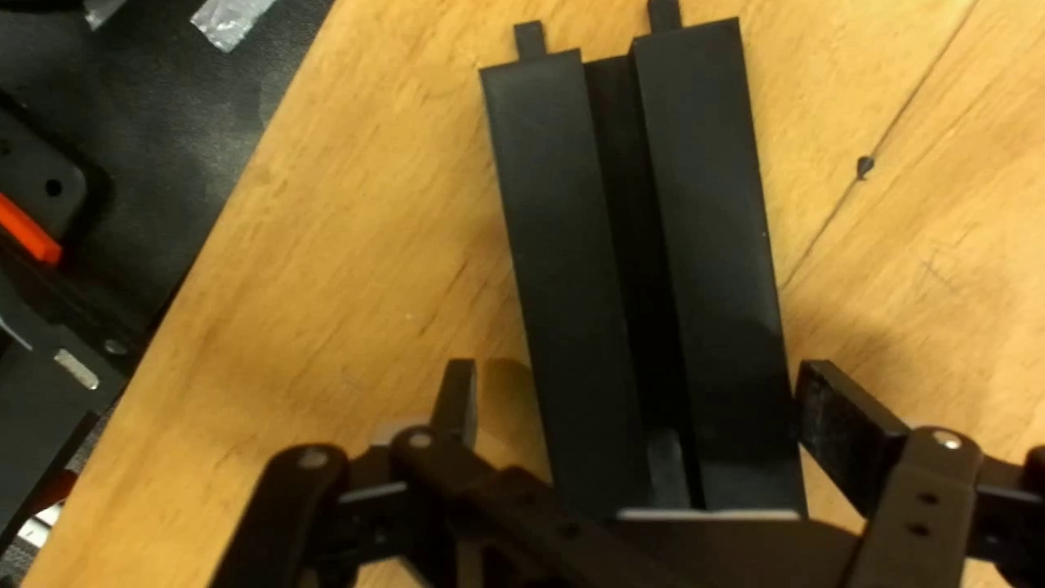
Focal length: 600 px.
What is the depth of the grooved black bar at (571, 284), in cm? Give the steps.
Real size ~ 2.5 cm
Endpoints: (519, 294), (617, 277)
Apparent size = sqrt((617 - 519)**2 + (294 - 277)**2) = 99 px
Depth = focal length * real size / apparent size = 600 * 2.5 / 99 = 15.2 cm
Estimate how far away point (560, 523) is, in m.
0.084
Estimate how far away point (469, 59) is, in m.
0.161
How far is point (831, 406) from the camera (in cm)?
14.3
